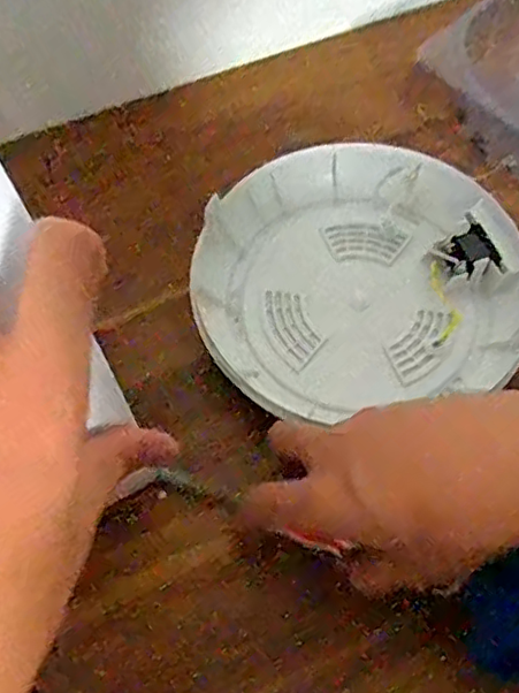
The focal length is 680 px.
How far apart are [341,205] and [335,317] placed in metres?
0.087

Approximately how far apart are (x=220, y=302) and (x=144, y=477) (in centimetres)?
18.0

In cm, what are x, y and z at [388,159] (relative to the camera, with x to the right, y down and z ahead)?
(8.7, -12.4, 46.3)

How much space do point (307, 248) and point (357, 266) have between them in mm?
35

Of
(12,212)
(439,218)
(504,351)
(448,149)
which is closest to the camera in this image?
(12,212)

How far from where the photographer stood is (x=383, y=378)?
41.0 cm

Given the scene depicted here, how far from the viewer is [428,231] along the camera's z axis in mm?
446

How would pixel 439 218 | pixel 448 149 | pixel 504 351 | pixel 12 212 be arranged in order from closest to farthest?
pixel 12 212, pixel 504 351, pixel 439 218, pixel 448 149

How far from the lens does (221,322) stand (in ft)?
1.392

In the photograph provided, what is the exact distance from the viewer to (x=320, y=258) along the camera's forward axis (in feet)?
1.497

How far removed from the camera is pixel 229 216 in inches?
17.70

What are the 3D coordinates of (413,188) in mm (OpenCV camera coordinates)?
(103, -104, 456)

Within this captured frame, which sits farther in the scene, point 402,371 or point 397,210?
point 397,210

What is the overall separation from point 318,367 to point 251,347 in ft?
0.142

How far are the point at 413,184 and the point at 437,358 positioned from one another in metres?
0.122

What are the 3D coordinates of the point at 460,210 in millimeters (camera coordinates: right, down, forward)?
(131, -88, 442)

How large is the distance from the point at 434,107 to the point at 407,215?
0.126 m

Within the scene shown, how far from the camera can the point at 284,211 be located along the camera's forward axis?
0.463m

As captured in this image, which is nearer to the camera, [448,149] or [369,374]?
[369,374]

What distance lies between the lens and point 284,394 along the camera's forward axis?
1.329 ft

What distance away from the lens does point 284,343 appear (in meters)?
0.421

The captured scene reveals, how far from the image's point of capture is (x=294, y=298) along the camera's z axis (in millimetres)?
433

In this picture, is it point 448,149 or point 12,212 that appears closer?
point 12,212
